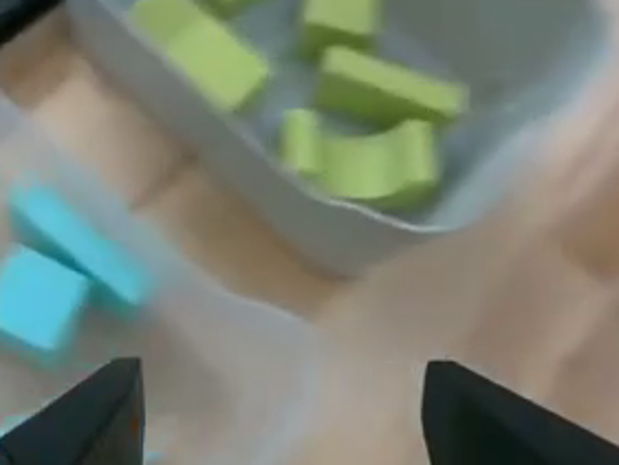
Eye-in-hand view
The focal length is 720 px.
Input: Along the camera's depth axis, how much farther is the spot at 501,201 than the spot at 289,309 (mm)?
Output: 46 millimetres.
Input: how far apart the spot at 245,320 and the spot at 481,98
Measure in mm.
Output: 156 millimetres.
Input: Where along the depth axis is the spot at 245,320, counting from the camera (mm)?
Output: 287 millimetres.
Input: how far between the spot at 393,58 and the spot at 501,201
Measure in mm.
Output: 83 millimetres.
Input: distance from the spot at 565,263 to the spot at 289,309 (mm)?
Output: 133 millimetres.
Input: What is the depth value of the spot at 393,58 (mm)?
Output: 345 millimetres.
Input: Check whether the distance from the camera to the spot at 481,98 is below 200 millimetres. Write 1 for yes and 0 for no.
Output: 0
